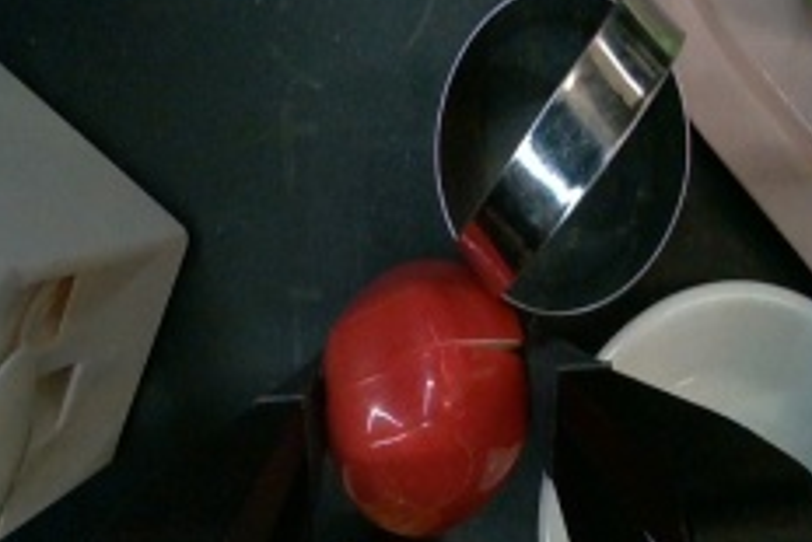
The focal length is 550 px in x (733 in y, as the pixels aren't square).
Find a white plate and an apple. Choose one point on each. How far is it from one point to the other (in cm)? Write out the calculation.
White plate: at (768, 358), depth ≈ 14.1 cm
Apple: at (428, 382), depth ≈ 12.1 cm
Gap across the image ≈ 9.0 cm
Depth gap = 14.1 − 12.1 = 2.0 cm
Straight-line distance = √(gap across the image² + depth gap²) = √(9.0² + 2.0²) = 9.2 cm
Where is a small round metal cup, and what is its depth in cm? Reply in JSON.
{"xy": [565, 134], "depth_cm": 8.4}
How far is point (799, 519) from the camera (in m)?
0.072
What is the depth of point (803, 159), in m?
0.133
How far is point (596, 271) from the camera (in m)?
0.152
